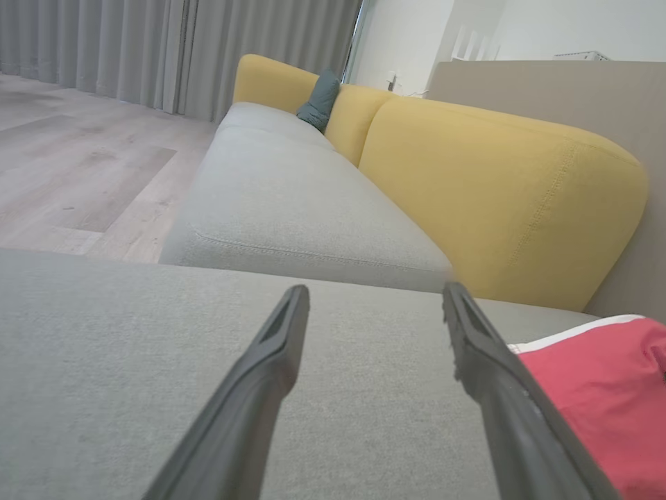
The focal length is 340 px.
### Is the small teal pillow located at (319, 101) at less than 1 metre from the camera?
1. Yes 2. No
2. No

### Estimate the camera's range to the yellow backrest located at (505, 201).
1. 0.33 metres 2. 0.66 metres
2. 0.66 metres

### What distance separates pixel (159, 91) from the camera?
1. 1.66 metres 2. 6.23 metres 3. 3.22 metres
3. 3.22 metres

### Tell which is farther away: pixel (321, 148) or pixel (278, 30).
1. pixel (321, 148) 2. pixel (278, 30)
2. pixel (278, 30)

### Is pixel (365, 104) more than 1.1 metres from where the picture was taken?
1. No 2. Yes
2. Yes

